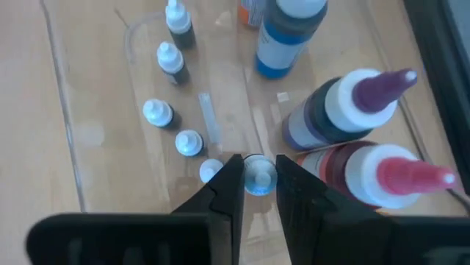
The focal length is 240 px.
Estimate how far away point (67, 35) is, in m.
0.203
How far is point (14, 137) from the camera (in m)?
0.189
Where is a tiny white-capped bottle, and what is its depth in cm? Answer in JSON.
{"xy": [258, 177], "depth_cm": 9.7}
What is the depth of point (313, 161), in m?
0.152
